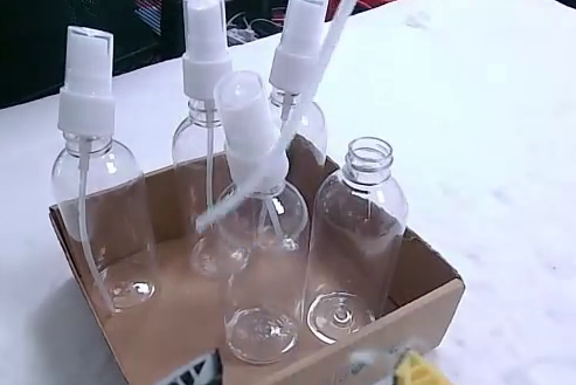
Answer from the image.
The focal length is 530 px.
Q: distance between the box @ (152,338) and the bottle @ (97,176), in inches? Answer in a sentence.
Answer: The vector from the box @ (152,338) to the bottle @ (97,176) has a length of 3.9 in.
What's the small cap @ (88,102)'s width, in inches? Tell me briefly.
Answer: The breadth of the small cap @ (88,102) is about 0.8 in.
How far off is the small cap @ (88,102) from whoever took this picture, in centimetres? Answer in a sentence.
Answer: In this image, the depth of the small cap @ (88,102) is roughly 22.8 cm.
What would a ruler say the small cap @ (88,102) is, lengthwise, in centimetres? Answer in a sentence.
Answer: The maximum extent of the small cap @ (88,102) is roughly 4.4 cm.
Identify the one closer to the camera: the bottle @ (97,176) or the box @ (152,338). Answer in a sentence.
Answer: In the comparison between the bottle @ (97,176) and the box @ (152,338), the closer to the camera is the bottle.
